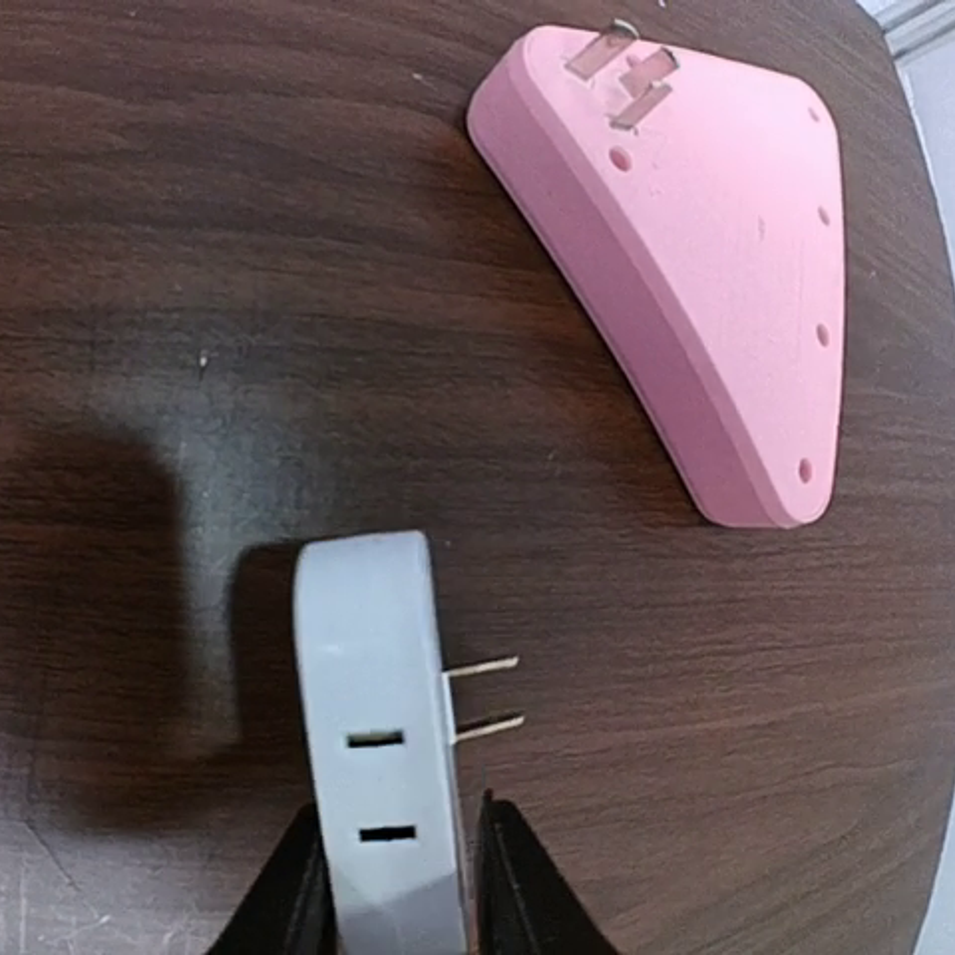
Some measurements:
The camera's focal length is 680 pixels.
fingertips → the white plug at (371, 717) - 1.2 inches
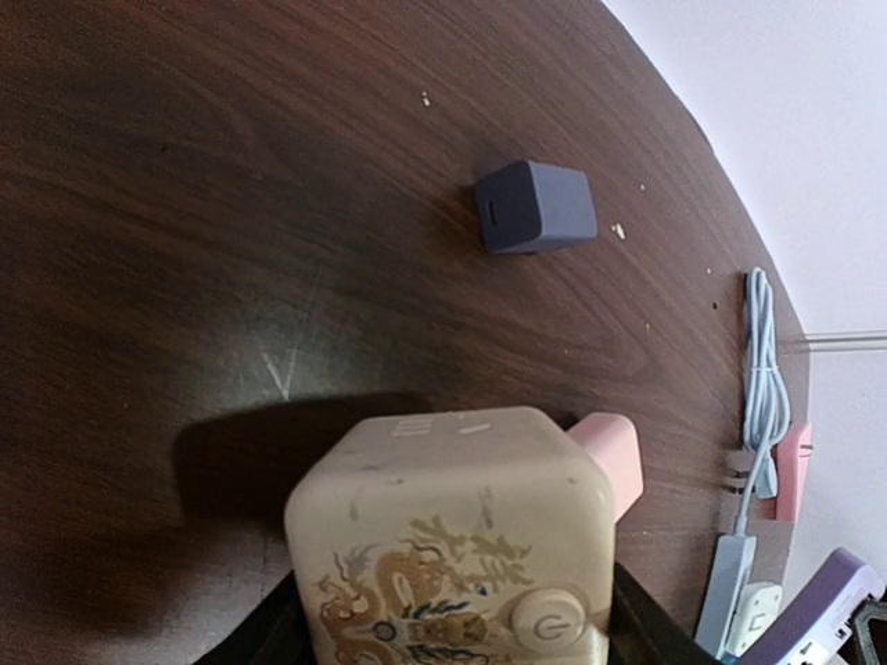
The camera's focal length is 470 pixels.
fingertips → the small dark plug at (532, 205) - 4.5 inches
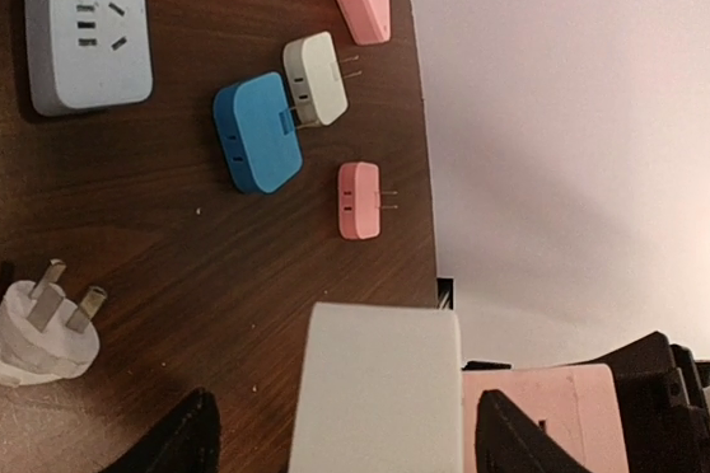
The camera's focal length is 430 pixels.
fingertips → the loose white plug at (41, 332) - 3.5 inches
